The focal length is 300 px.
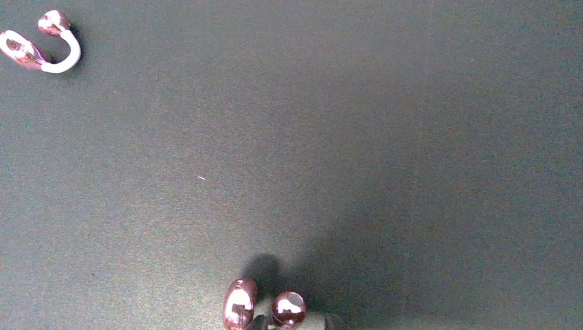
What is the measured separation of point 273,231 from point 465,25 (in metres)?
0.107

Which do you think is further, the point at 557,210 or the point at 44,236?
the point at 44,236

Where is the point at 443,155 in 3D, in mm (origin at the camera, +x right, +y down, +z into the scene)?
(57, -4, 108)

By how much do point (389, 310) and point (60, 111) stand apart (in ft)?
0.543

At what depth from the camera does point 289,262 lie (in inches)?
4.51

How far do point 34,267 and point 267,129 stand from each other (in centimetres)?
12.3

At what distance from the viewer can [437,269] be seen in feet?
0.347

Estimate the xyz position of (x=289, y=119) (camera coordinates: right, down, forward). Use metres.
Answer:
(0.000, -0.018, 0.119)

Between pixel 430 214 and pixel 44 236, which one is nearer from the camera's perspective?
pixel 430 214

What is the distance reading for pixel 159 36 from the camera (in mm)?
131

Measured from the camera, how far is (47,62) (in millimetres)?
133

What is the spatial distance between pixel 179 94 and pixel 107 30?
0.049 m

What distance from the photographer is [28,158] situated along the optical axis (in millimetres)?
138

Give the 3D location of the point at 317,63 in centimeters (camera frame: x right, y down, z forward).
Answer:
(1.2, -4.1, 11.8)

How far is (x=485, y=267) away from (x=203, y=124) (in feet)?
0.392

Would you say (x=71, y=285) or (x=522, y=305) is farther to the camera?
(x=71, y=285)

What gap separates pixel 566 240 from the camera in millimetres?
100

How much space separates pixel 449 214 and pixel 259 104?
0.273ft

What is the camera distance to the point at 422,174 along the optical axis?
0.109 meters

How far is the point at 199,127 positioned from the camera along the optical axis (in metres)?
0.125

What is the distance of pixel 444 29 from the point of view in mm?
112
